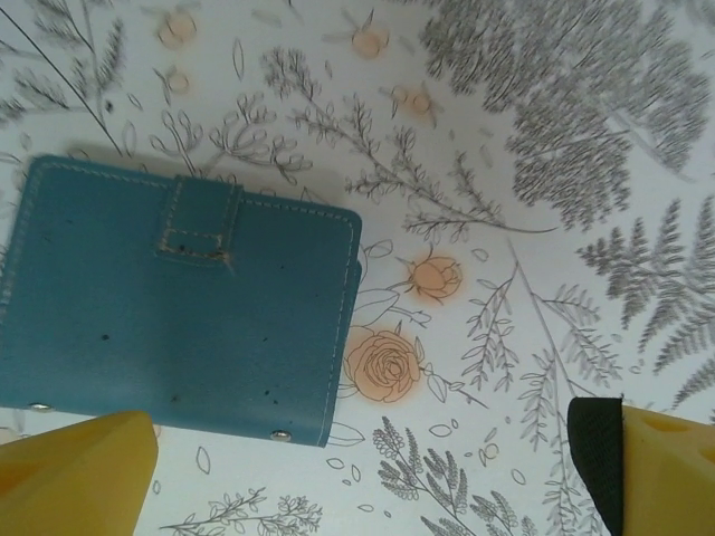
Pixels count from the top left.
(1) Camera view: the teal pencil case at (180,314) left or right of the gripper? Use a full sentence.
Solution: Compared with the jaws, the teal pencil case at (180,314) is off to the left.
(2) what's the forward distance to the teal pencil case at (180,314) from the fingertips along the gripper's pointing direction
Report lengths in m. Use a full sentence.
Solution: The forward distance from the fingertips along the gripper's pointing direction to the teal pencil case at (180,314) is 0.045 meters.
